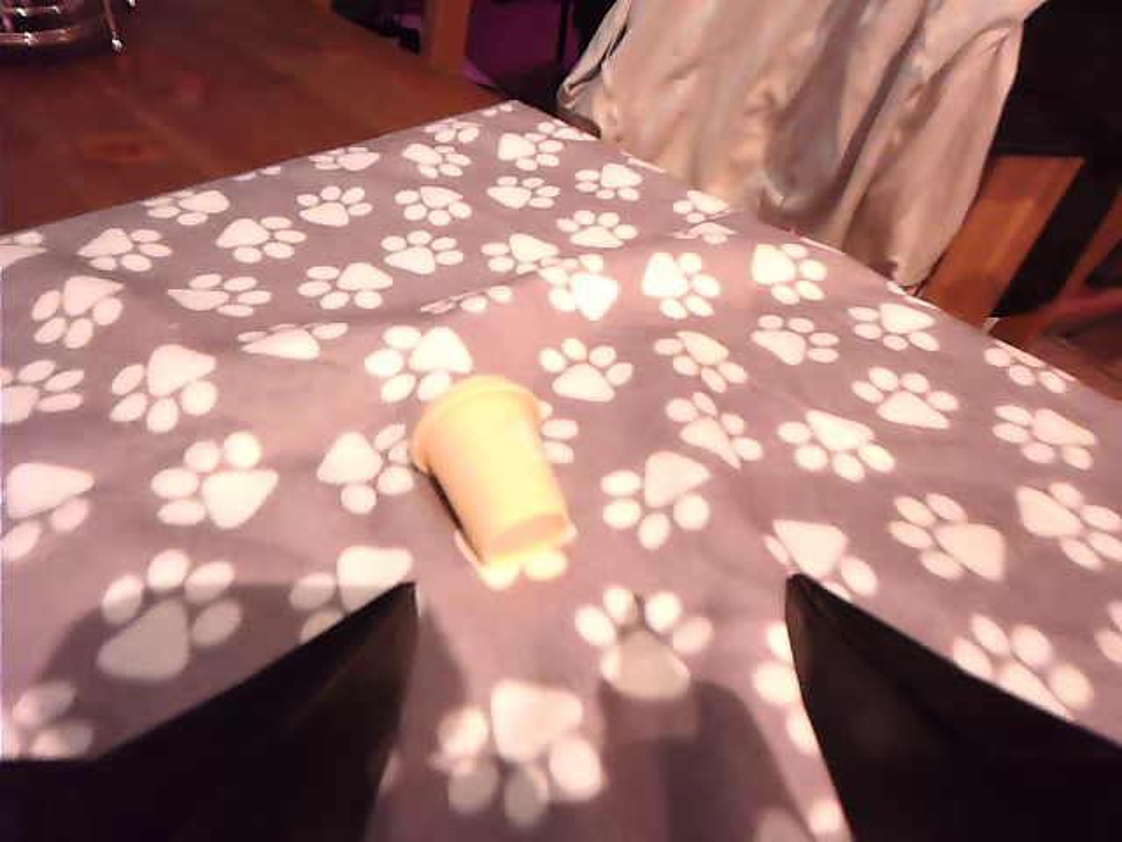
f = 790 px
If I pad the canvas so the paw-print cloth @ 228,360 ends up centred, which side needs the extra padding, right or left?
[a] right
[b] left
b
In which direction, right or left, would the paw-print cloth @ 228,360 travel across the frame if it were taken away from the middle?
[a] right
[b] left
b
